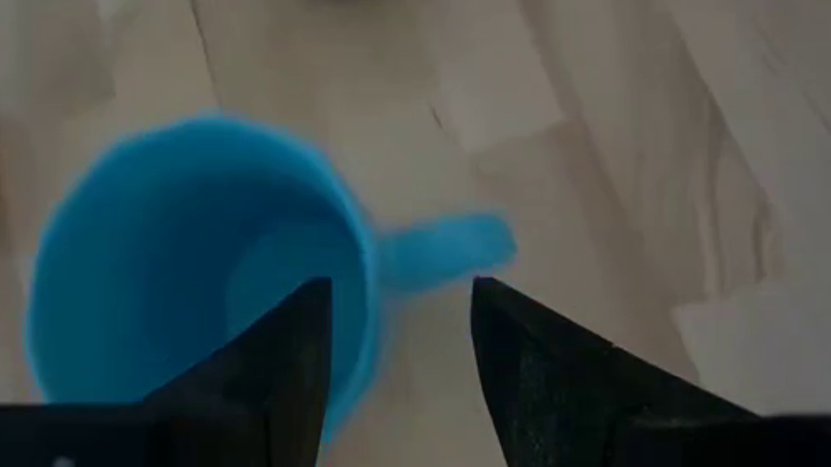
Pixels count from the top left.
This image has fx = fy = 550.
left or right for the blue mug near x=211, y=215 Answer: left
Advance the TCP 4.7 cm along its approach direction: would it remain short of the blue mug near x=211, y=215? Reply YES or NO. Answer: YES
